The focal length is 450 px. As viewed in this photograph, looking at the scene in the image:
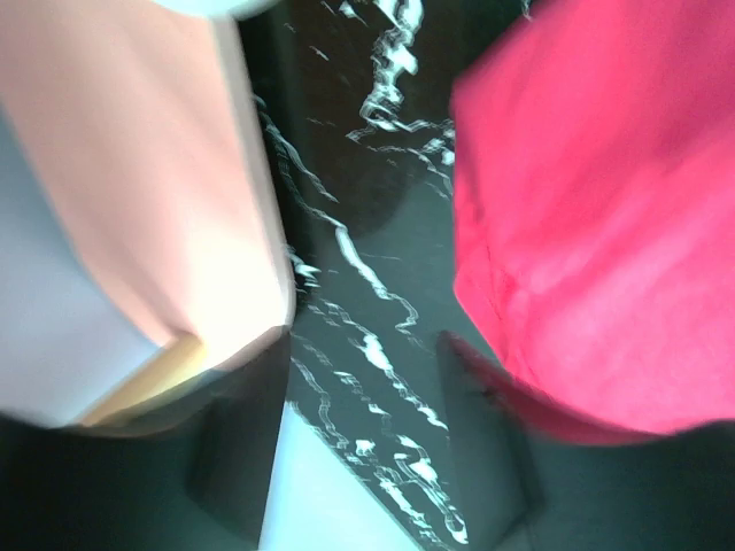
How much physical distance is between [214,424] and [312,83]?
0.577ft

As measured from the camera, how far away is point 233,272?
258mm

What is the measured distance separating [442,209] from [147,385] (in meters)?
0.21

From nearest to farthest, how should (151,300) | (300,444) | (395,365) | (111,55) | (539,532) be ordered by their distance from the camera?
(539,532), (111,55), (395,365), (151,300), (300,444)

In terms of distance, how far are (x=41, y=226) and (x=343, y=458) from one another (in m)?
0.29

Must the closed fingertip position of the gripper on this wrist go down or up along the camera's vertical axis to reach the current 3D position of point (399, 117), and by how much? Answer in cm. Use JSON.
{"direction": "up", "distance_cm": 9.1}

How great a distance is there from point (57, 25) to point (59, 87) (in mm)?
34

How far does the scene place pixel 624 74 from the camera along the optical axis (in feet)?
0.51

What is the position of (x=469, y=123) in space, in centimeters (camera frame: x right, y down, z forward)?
(4.2, -6.5, 18.6)

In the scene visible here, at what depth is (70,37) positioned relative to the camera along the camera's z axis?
0.22 m

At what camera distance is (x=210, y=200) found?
236 mm

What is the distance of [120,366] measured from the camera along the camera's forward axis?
330 mm

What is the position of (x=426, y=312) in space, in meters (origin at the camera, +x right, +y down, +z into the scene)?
(0.032, 0.018, 0.250)

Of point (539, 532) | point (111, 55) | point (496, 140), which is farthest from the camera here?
point (111, 55)

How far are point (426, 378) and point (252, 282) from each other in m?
0.12

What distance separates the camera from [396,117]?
7.84 inches

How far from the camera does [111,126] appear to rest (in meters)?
0.24

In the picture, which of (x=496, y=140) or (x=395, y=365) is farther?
(x=395, y=365)

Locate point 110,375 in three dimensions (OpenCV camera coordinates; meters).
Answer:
(-0.188, 0.070, 0.323)

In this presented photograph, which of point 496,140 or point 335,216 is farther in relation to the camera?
point 335,216

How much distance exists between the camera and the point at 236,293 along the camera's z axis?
0.27 metres

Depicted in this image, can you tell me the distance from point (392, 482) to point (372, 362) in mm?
128

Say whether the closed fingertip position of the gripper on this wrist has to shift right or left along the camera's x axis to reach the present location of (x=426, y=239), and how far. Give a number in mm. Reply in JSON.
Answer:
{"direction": "right", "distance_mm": 31}

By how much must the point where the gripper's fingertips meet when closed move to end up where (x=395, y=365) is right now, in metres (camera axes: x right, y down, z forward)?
(0.019, 0.035, 0.134)

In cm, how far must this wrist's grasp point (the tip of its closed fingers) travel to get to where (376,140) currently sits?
10.4

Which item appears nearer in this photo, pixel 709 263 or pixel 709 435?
pixel 709 435

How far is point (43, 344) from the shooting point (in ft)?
0.98
